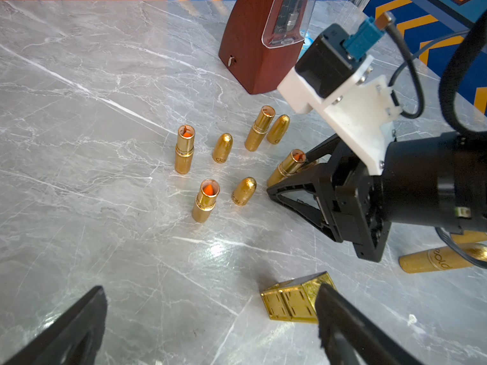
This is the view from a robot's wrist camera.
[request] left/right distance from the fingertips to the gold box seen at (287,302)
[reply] right: 2.2 inches
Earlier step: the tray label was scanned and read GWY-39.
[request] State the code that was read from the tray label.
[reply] GWY-39
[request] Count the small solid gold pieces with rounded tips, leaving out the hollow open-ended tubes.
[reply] Three
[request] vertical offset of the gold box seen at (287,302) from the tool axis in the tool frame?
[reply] down: 2.6 inches
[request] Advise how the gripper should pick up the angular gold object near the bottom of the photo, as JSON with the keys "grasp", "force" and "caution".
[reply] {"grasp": "close the fingers on two opposite sides", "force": "gentle", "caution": "avoid scratching the shiny surface"}
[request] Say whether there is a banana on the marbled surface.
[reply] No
